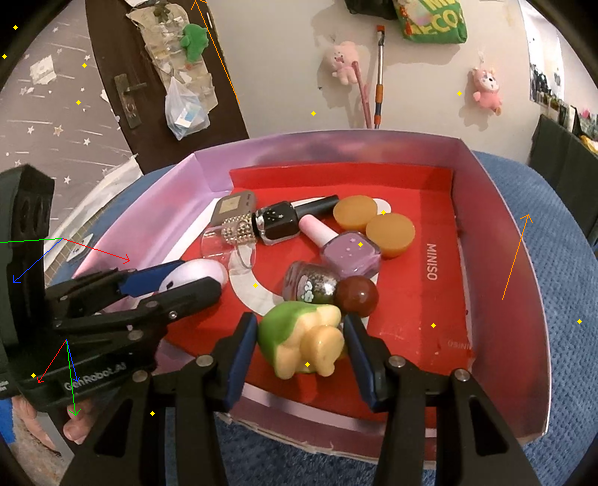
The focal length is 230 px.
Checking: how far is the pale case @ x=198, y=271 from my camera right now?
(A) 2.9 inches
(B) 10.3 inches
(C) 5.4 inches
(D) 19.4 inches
C
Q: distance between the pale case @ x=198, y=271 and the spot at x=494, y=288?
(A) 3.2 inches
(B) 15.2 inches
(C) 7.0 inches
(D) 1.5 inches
C
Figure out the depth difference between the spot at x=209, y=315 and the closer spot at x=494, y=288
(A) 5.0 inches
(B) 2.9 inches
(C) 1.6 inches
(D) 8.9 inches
B
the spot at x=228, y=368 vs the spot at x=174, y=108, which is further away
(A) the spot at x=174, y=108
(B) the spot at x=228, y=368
A
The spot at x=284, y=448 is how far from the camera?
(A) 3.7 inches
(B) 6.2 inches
A
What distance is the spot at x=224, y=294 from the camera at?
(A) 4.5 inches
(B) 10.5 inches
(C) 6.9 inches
C
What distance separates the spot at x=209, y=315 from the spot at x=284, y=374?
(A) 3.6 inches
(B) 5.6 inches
A
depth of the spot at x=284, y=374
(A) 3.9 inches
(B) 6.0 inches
A
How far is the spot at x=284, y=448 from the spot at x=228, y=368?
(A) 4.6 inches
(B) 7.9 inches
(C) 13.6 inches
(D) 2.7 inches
D
